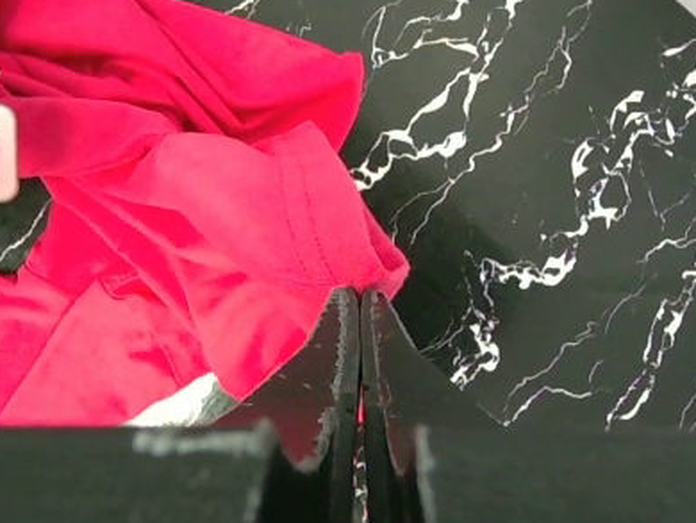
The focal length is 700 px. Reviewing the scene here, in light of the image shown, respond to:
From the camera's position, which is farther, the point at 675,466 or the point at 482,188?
the point at 482,188

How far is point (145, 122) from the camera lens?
333 millimetres

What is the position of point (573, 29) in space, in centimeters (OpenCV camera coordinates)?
(15.3, -15.7, 45.7)

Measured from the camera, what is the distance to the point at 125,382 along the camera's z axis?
41.9cm

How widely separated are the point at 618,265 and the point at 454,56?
176mm

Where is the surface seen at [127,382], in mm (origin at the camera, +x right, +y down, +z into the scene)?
(-129, 71, 419)

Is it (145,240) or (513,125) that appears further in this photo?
(513,125)

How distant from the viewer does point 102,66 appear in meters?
0.392

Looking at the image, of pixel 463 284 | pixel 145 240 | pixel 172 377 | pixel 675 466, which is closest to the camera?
pixel 675 466

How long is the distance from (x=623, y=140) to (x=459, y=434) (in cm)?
47.3

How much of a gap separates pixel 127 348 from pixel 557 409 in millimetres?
271

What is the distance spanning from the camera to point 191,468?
0.034m

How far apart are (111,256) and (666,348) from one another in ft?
1.179

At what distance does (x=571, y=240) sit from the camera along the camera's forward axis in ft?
1.499

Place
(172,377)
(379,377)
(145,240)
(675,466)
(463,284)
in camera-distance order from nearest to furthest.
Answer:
(675,466) < (379,377) < (145,240) < (172,377) < (463,284)

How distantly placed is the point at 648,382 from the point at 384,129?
9.56 inches

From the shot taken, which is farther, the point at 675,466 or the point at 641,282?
the point at 641,282

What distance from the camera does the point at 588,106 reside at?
0.459 metres

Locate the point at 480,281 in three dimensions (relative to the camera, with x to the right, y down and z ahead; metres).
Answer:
(0.085, 0.012, 0.449)

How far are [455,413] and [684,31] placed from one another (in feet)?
1.564

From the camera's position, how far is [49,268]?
400mm

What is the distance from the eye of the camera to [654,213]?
46.5cm

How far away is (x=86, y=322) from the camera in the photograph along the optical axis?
409 millimetres
